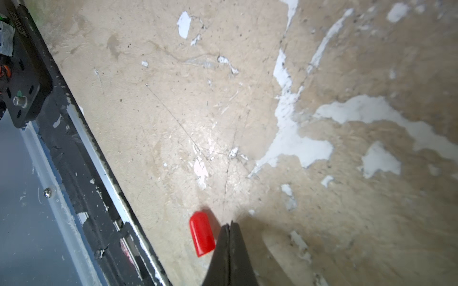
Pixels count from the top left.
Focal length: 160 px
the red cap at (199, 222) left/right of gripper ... left
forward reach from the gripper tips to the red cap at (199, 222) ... 1.0 centimetres
